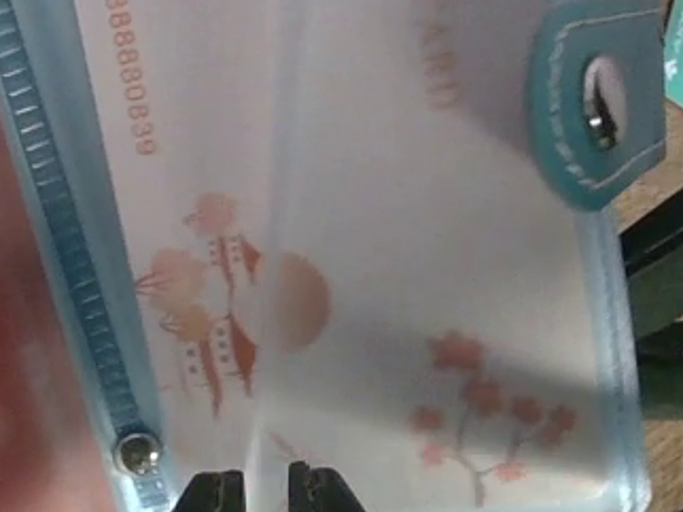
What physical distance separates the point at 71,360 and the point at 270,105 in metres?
0.043

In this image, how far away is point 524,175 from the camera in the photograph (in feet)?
0.297

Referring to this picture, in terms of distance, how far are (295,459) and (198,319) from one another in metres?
0.021

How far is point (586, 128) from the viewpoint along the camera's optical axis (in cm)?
8.6

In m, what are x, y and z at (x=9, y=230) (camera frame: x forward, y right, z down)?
(0.100, -0.041, -0.003)

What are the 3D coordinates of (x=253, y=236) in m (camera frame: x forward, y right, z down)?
(0.101, -0.011, -0.002)

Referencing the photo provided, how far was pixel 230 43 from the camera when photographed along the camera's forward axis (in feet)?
0.315

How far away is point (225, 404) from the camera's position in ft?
0.350

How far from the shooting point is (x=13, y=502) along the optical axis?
0.104 m

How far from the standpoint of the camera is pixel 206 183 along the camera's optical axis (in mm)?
101

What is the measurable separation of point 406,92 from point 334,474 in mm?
42

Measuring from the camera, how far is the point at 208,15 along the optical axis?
9.6 centimetres

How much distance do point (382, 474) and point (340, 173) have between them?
37 mm

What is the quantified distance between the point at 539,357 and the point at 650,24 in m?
0.039

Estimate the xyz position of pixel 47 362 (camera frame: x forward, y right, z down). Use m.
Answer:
(0.105, -0.038, 0.014)

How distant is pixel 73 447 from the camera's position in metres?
0.108

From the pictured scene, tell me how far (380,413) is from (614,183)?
37mm

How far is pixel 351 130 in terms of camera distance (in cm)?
9.5
